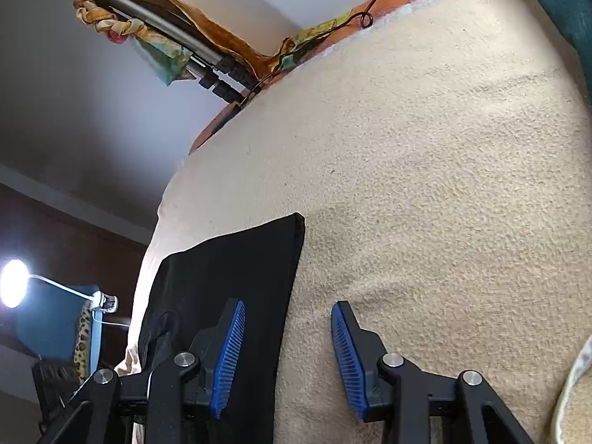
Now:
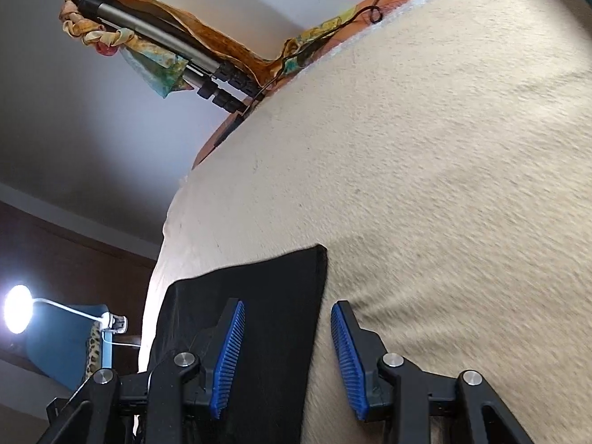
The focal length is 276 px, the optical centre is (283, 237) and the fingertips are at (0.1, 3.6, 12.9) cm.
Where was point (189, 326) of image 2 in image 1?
[182, 304]
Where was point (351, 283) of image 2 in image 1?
[323, 245]
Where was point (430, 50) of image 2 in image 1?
[406, 55]
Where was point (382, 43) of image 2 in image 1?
[367, 47]
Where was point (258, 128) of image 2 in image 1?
[253, 117]
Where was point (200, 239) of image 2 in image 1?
[193, 218]
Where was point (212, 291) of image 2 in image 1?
[203, 264]
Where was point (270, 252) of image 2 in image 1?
[257, 223]
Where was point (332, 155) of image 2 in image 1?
[314, 142]
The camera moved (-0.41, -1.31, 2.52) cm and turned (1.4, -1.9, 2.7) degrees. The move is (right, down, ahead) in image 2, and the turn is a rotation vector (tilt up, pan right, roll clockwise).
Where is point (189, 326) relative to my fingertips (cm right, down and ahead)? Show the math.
Match in image 1: (182, 304)
Lens distortion: too large to triangulate
Depth ≈ 21.7 cm
Right of the camera ≈ -8.0 cm
Down from the camera ≈ 7.6 cm
Offset = (right, down, depth) - fingertips = (-8.0, 7.6, 21.7) - (0.1, 3.6, 12.9) = (-8.1, 4.0, 8.8) cm
Between the fingers? no
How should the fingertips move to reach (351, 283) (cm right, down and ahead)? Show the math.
Match in image 1: (323, 245)
Lens distortion: small
With the camera's turn undone = (323, 245) rotated by (-1.4, 1.9, -2.7) degrees = (333, 250)
Parallax in y = 250 - 283 = -33 px
Pixels from centre = 250 - 237 = 13 px
Depth = (focal length * move down - pixels from centre * move ahead) / parallax = (276 * (-1.31) - 13 * 2.52) / (-33) = (-361.56 - 32.76) / (-33) = -394.32 / (-33) = 11.9 cm
Right of the camera ≈ 3.1 cm
Down from the camera ≈ 2.1 cm
Offset = (right, down, depth) - fingertips = (3.1, 2.1, 11.9) - (0.1, 3.6, 12.9) = (3.0, -1.5, -1.0) cm
Between the fingers? maybe
